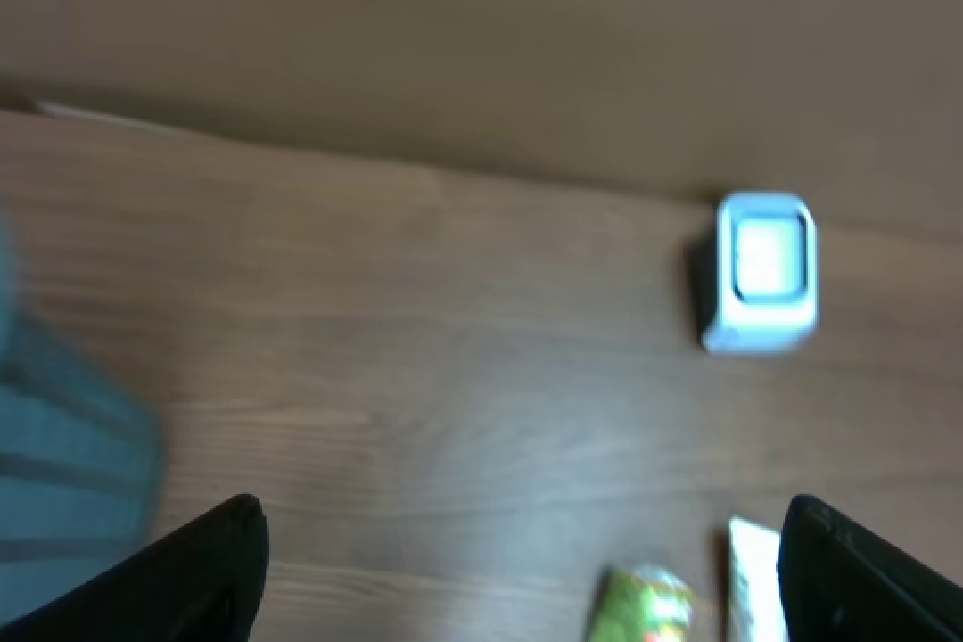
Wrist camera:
- How far in front of the tool tip does the grey basket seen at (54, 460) sit along the gripper's pointing direction, ignoring sideways offset?
A: 16 centimeters B: 3 centimeters C: 5 centimeters D: 9 centimeters
- A
- Left or right of the claw is the grey basket?
A: left B: right
- A
